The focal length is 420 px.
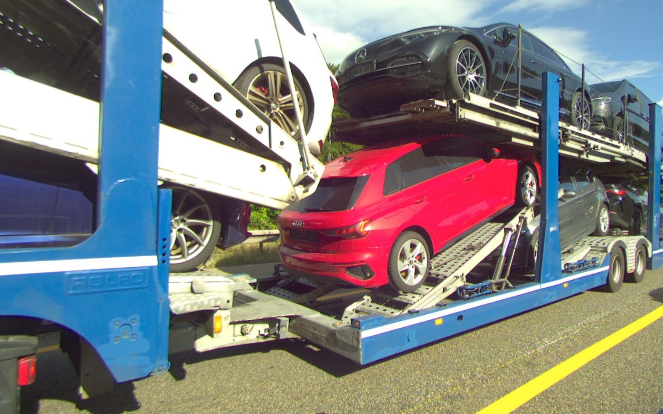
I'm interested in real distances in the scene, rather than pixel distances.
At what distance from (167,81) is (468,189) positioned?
12.2 ft

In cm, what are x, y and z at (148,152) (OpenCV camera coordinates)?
(-99, -29, 228)

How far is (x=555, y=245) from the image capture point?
214 inches

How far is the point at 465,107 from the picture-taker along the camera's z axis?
4.50 m

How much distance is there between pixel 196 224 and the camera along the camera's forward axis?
2825 mm

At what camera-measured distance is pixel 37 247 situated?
198 cm

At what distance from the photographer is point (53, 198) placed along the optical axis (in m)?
2.31

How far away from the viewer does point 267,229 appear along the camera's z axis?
10.7 ft

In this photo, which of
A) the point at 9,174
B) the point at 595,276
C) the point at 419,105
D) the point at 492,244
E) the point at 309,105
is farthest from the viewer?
the point at 595,276

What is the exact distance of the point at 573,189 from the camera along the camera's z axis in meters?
7.15

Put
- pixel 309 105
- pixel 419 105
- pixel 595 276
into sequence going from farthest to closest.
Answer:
pixel 595 276
pixel 419 105
pixel 309 105

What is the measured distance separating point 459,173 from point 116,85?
12.1ft

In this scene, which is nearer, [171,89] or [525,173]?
[171,89]

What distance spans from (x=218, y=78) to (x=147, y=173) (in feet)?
2.64

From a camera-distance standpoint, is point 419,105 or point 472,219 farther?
point 472,219

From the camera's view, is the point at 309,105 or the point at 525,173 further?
the point at 525,173

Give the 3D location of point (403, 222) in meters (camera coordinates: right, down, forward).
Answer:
(0.74, 0.15, 4.27)

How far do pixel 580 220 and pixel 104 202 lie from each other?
705cm

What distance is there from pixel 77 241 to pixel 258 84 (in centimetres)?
156

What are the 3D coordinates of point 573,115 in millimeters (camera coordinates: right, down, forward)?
(3871, -1414, 6574)

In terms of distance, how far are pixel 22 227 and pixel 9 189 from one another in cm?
20

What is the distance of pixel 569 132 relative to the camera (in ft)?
19.1

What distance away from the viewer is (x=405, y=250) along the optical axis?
14.5ft
